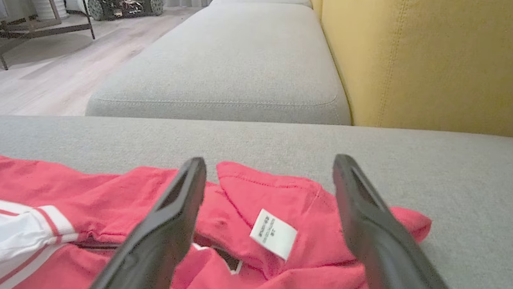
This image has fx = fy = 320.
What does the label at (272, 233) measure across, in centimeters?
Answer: 3.1 cm
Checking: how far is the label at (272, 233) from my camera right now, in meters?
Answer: 0.227 m
